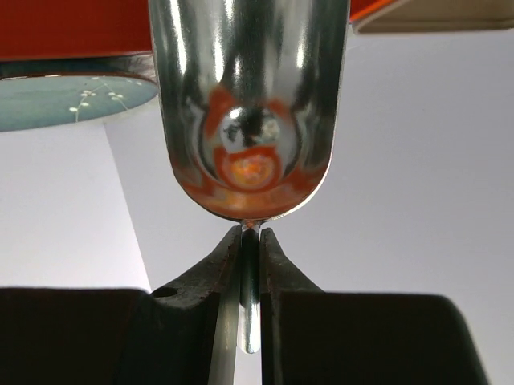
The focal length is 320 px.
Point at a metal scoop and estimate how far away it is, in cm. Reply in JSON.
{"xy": [249, 68], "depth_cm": 9.9}
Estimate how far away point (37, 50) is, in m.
0.090
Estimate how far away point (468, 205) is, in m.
0.384
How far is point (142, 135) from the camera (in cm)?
64.6
